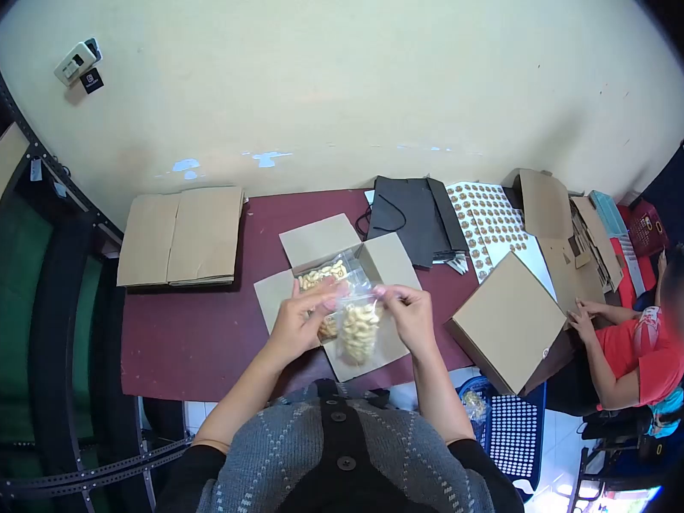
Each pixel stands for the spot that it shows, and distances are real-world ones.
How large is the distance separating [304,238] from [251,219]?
0.254 metres

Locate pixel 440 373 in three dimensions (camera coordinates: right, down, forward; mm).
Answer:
(153, 178, 355)

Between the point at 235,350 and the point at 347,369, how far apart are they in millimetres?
306

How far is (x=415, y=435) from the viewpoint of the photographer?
25.0 cm

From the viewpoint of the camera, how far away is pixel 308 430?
25.0 centimetres

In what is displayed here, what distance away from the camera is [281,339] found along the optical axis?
1.125 ft

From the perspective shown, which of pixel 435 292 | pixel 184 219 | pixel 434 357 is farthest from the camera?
pixel 435 292

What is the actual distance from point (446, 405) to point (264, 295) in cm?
45.8

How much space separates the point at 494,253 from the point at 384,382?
0.569m

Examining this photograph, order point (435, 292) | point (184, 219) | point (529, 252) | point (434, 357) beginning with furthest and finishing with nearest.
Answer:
point (529, 252) → point (435, 292) → point (184, 219) → point (434, 357)

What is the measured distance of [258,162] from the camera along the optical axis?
2.343 ft

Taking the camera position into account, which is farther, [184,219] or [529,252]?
[529,252]

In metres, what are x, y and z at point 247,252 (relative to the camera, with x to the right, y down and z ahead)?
(-0.281, -0.013, 0.750)

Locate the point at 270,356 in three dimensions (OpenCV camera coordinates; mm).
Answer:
(-100, 141, 339)

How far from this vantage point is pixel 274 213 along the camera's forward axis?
0.828m

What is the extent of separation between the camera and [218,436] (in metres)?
0.298

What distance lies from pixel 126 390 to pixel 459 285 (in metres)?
1.101

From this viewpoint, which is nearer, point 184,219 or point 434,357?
point 434,357

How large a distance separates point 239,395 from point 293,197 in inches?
26.78

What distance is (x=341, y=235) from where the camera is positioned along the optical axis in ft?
2.239

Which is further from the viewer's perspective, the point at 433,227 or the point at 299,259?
the point at 433,227

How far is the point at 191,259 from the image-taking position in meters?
0.598

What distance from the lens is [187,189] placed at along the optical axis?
699mm
